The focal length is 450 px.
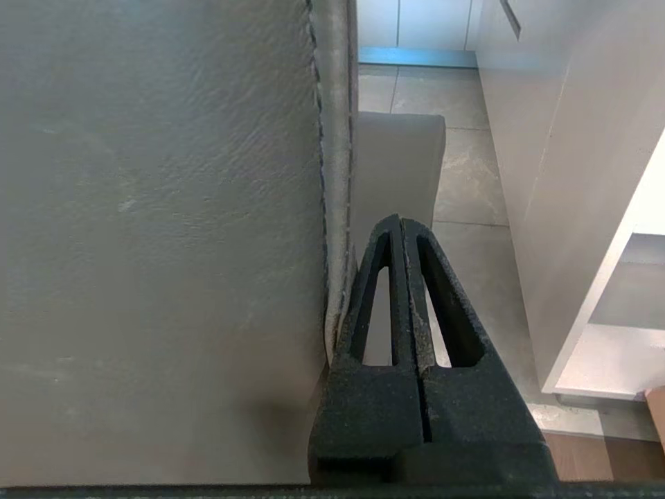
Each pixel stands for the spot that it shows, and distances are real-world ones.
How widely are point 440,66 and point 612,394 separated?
6.303ft

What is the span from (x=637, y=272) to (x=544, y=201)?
0.284 metres

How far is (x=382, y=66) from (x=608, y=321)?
1.811 metres

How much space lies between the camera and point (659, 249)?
36.69 inches

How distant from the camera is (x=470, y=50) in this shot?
214.5 centimetres

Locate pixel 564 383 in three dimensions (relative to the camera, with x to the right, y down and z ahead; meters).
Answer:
(0.397, 0.229, 0.733)

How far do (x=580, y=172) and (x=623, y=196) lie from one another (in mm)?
181

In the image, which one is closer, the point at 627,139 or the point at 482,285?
the point at 627,139

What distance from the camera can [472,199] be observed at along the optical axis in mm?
1381

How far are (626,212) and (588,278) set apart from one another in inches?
5.05

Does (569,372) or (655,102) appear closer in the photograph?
(655,102)

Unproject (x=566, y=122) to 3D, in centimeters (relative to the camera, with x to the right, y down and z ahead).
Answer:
(43.1, -23.4, 78.9)

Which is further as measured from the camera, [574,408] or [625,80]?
[574,408]

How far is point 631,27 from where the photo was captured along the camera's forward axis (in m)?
0.561

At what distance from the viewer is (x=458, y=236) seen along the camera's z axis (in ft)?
4.092

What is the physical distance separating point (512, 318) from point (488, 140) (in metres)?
0.865

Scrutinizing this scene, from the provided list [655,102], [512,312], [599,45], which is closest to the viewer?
[655,102]

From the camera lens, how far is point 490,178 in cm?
146.2

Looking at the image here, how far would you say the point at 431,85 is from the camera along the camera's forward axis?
2.065 meters

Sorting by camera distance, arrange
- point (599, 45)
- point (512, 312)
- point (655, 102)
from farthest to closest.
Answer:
1. point (512, 312)
2. point (599, 45)
3. point (655, 102)

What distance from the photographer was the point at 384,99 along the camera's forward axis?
1962 millimetres

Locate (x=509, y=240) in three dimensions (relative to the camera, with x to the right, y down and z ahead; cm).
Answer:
(49.7, -2.6, 122.1)

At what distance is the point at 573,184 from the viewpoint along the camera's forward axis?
0.726 m
